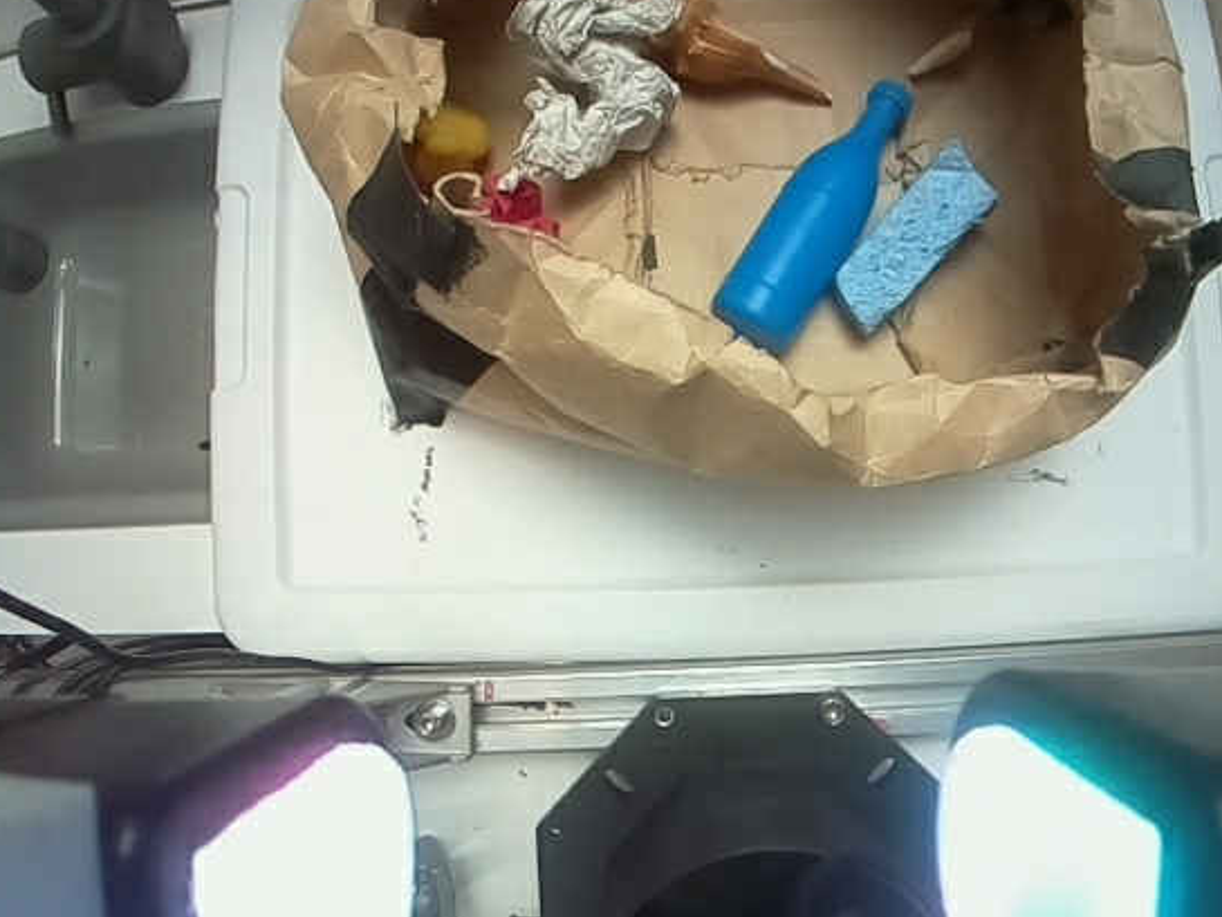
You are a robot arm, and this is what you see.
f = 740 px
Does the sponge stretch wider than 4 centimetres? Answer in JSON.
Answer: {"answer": false}
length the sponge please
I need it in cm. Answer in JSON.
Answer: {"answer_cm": 7.0}
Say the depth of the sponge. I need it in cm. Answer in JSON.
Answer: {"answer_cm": 26.9}
